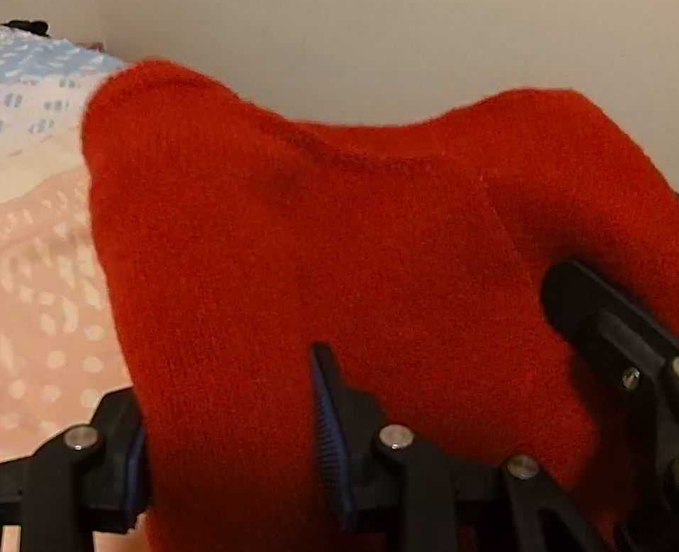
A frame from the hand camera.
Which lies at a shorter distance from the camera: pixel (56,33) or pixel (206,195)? pixel (206,195)
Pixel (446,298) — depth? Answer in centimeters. about 13.7 centimeters
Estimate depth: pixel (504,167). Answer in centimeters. about 15.0 centimeters
